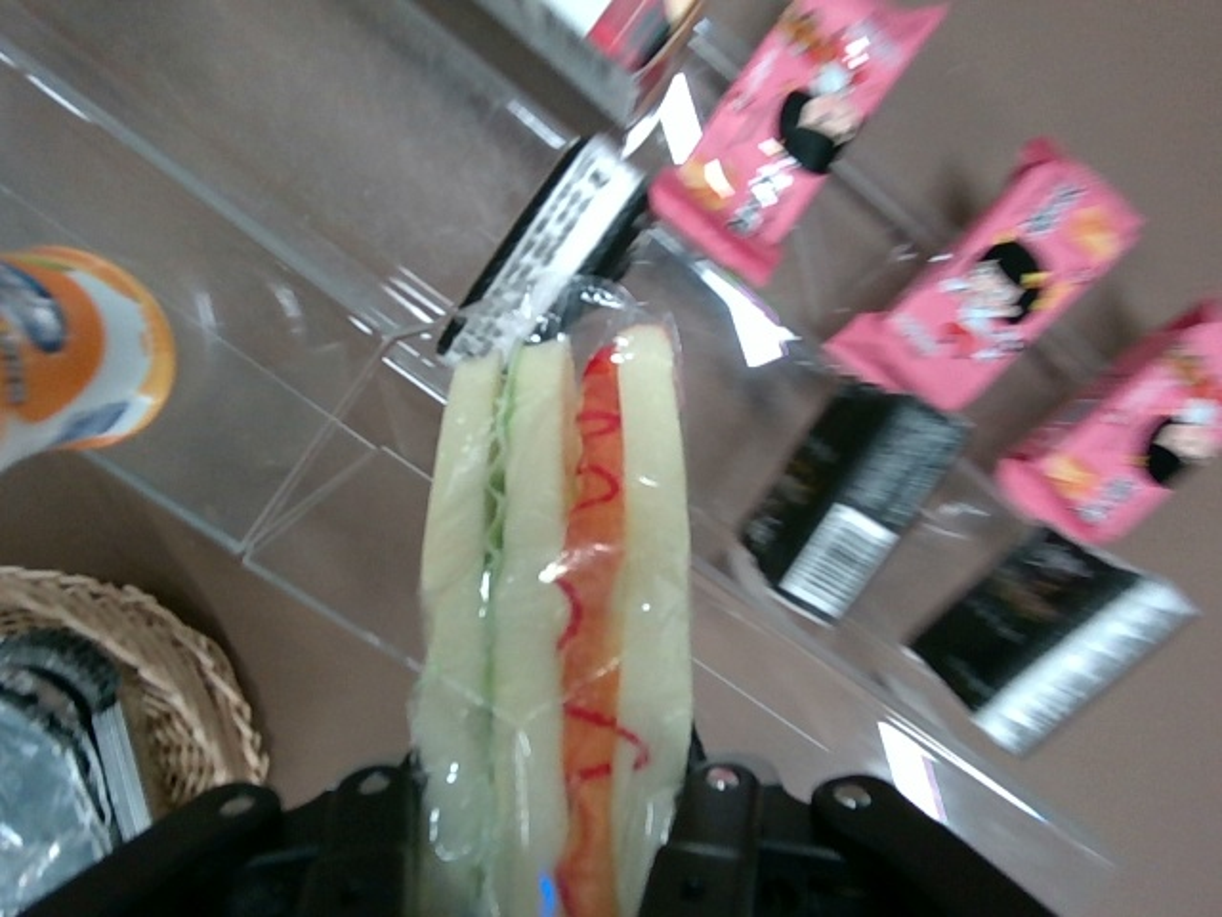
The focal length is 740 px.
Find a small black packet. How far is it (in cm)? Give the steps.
Location: (854, 486)
Endpoints: (780, 592), (916, 398)
Span in pixels = √((916 - 780)² + (592 - 398)²) = 237 px
Actual span ≈ 7.3 cm
Distance = focal length × actual span / span in pixels = 740 × 7.3 / 237 = 22.8 cm
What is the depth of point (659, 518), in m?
0.123
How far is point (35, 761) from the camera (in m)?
0.289
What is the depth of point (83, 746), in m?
0.289
